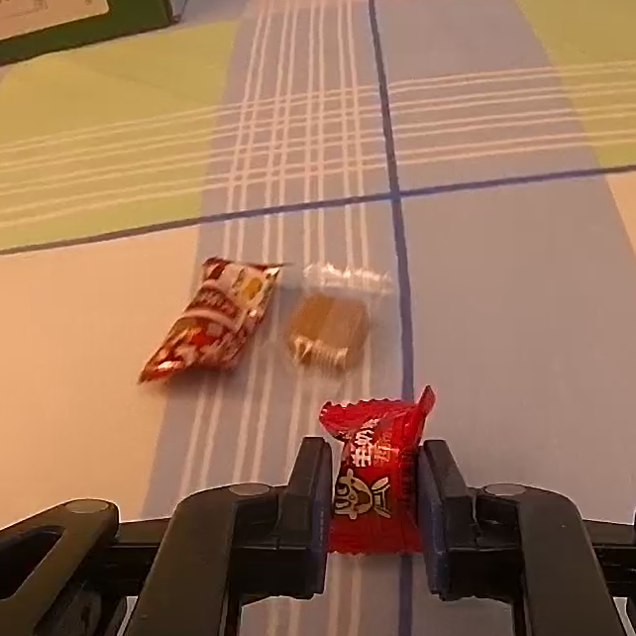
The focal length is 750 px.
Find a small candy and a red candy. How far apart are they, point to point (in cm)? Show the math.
Small candy: pixel (228, 303), depth ≈ 22.2 cm
Red candy: pixel (371, 509), depth ≈ 13.4 cm
Offset in the image plane ≈ 5.6 cm
Depth offset = 22.2 − 13.4 = 8.8 cm
Total distance = √(offset in the image plane² + depth offset²) = √(5.6² + 8.8²) = 10.4 cm
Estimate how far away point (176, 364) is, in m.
0.214
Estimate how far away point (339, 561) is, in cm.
17.4
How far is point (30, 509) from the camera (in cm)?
19.2
